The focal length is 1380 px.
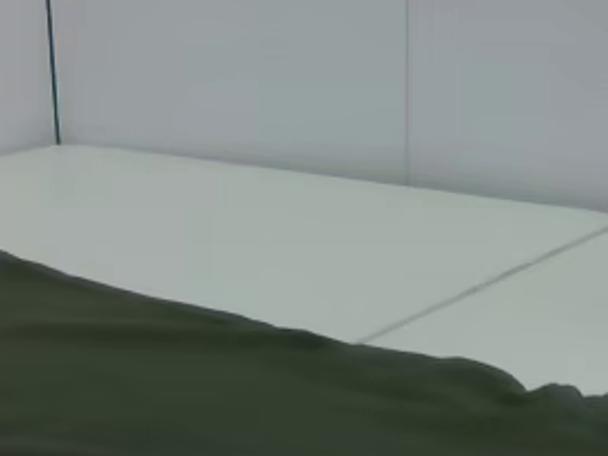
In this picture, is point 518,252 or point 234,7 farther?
point 234,7

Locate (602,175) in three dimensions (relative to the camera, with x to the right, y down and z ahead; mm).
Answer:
(215, -38, 1014)

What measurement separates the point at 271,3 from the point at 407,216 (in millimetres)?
247

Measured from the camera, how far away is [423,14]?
106.7 centimetres

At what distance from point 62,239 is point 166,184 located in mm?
180

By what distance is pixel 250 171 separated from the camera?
116.2cm

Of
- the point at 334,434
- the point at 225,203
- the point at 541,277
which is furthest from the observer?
the point at 225,203

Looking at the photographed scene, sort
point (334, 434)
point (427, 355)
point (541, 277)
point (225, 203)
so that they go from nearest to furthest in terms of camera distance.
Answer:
point (334, 434) < point (427, 355) < point (541, 277) < point (225, 203)

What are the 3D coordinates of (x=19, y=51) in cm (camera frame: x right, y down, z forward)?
(-25.9, -16.1, 125.0)

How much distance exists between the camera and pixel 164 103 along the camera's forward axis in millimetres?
1230

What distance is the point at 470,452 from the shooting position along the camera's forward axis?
0.580 meters

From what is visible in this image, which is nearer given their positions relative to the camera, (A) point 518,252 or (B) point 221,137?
(A) point 518,252

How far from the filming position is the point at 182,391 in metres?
0.656

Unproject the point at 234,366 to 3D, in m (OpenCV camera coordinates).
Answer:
(-0.034, 0.069, 0.686)

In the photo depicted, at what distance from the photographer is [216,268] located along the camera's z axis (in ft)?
2.883

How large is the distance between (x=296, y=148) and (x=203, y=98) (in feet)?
0.338

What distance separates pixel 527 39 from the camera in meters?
1.025

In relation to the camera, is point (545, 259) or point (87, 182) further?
point (87, 182)

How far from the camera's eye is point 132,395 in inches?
25.57

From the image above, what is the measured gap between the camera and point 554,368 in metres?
0.696

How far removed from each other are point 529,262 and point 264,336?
230 mm

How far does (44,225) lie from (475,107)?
338 mm

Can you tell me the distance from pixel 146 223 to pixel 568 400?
445 millimetres
